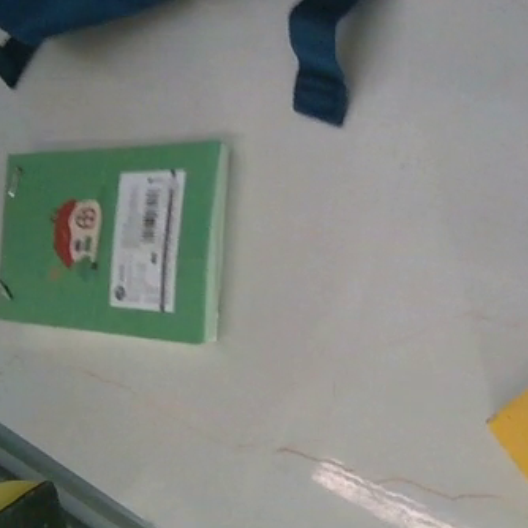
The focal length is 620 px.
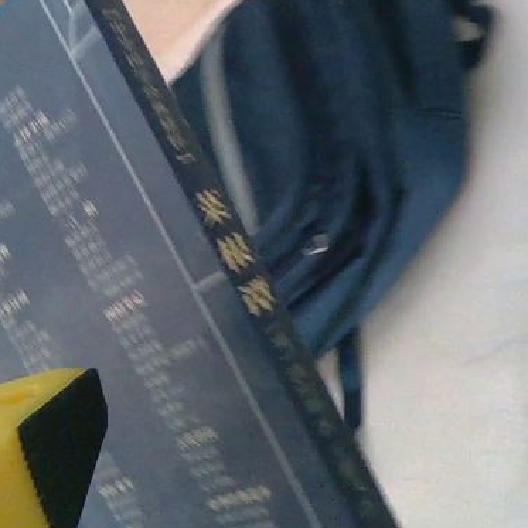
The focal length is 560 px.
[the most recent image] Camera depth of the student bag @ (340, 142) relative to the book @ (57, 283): farther.
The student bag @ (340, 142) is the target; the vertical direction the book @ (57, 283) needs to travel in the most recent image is up.
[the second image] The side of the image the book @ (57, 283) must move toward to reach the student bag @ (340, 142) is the right.
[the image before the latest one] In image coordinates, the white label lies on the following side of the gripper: left.
